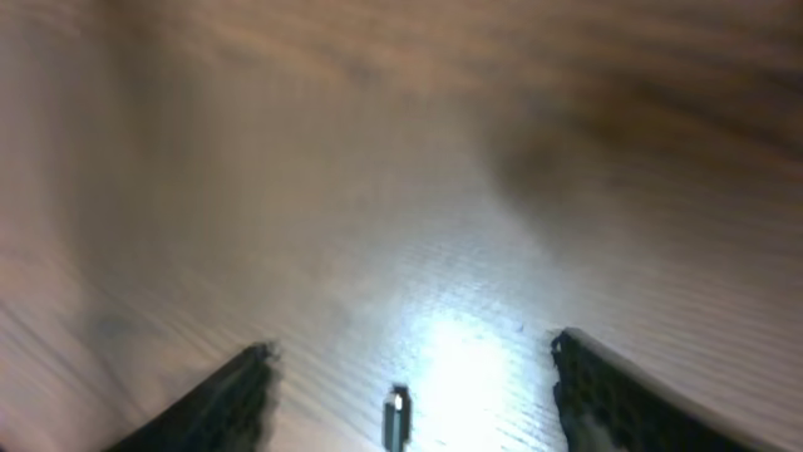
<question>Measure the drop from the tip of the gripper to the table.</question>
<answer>9.3 centimetres</answer>
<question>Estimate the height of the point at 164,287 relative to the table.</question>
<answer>0.0 centimetres</answer>
